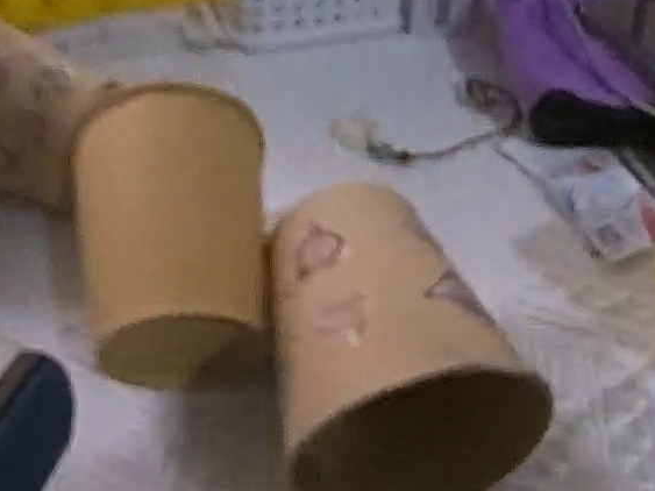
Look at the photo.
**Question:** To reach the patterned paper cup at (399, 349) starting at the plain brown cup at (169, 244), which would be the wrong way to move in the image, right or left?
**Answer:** left

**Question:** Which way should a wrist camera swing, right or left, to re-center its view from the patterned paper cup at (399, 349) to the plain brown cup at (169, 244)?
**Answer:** left

